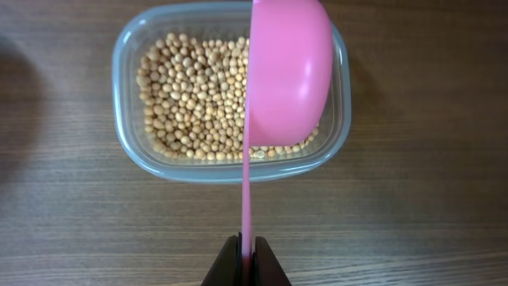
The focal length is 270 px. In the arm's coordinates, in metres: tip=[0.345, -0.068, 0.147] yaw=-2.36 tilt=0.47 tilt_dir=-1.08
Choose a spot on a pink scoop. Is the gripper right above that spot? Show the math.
Pink scoop: at (292, 45)
Going straight down, the gripper lands at: (223, 190)
Gap right in the picture ~ 0.017 m
Gap up in the picture ~ 0.074 m
Picture right, in the arm's axes = (cos(yaw), sin(yaw)) = (cos(-2.36), sin(-2.36)) = (-0.710, -0.704)
Picture up, in the arm's axes = (-sin(yaw), cos(yaw)) = (0.704, -0.710)
Move = gap right * picture right + gap up * picture up = 0.017 * (-0.710, -0.704) + 0.074 * (0.704, -0.710) = (0.040, -0.065) m
Target = tip + move = (0.345, -0.068) + (0.040, -0.065) = (0.385, -0.133) m
Length of the move = sqrt(0.040**2 + (-0.065)**2) = 0.076 m
Lined up (within 0.02 m)? 0.076 >= 0.02, so no
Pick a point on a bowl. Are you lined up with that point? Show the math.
Bowl: at (208, 20)
Going straight down, the gripper lands at: (223, 190)
Gap right in the picture ~ -0.014 m
Gap up in the picture ~ 0.125 m
Picture right, in the arm's axes = (cos(yaw), sin(yaw)) = (cos(-2.36), sin(-2.36)) = (-0.710, -0.704)
Picture up, in the arm's axes = (-sin(yaw), cos(yaw)) = (0.704, -0.710)
Move = gap right * picture right + gap up * picture up = -0.014 * (-0.710, -0.704) + 0.125 * (0.704, -0.710) = (0.098, -0.079) m
Target = tip + move = (0.345, -0.068) + (0.098, -0.079) = (0.443, -0.147) m
Length of the move = sqrt(0.098**2 + (-0.079)**2) = 0.126 m
Lined up (within 0.02 m)? 0.126 >= 0.02, so no
